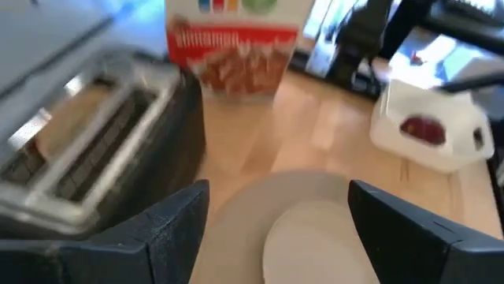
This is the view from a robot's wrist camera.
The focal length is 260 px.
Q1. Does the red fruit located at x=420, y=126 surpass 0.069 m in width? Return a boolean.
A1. false

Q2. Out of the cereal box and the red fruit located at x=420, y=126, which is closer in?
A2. the cereal box

